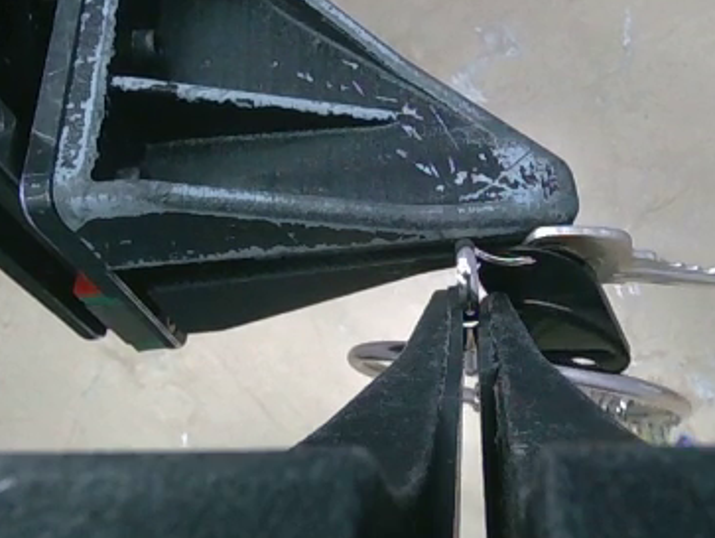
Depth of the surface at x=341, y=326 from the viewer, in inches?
Approximately 18.7 in.

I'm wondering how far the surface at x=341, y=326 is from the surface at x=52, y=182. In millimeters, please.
Approximately 363 mm.

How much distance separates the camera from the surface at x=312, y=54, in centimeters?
Approximately 14.3 cm.

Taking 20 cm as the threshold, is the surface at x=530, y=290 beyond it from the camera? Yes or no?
No.

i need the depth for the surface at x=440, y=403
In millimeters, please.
Approximately 92 mm.

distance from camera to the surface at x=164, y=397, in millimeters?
Approximately 522 mm.

